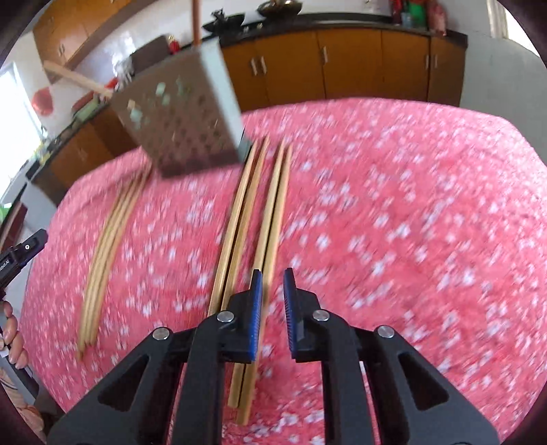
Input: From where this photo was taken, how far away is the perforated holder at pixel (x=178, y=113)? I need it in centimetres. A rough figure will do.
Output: Its depth is about 18 cm.
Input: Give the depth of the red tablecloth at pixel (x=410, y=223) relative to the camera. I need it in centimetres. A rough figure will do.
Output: I'd say 14 cm.
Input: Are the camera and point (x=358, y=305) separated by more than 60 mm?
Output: yes
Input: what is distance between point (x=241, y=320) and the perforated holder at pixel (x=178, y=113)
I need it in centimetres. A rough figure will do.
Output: 20 cm
